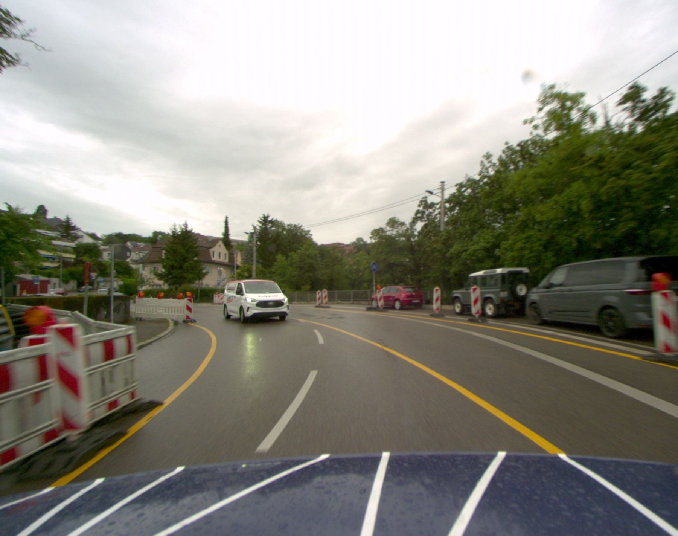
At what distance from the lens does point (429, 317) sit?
1532 centimetres

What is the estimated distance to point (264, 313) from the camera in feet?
50.2

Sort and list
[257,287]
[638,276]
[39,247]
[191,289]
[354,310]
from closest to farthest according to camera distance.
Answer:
[638,276], [39,247], [257,287], [354,310], [191,289]

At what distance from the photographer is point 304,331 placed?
41.5 ft

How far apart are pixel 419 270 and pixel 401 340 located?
1988cm

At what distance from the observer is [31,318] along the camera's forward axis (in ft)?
28.3

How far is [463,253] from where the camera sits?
20.1m

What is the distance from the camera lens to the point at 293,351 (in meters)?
8.80

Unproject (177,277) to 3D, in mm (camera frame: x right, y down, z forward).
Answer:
(-23852, 1452, 55797)

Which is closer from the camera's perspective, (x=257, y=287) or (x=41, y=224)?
(x=41, y=224)

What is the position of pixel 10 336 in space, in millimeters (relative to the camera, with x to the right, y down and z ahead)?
(-6140, 1332, 7440)

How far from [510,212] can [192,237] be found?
165ft

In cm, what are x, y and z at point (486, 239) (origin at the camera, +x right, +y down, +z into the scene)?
(877, -170, 1928)

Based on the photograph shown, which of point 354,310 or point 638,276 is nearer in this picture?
point 638,276

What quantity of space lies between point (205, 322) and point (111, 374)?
45.3 ft

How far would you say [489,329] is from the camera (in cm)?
1093

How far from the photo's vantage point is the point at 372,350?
8.37m

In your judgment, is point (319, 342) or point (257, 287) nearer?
point (319, 342)

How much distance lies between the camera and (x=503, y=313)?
487 inches

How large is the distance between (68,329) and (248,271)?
4056cm

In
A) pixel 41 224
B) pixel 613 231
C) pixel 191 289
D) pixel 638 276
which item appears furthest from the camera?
pixel 191 289

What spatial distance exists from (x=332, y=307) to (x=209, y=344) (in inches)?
576

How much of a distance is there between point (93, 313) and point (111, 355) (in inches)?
386
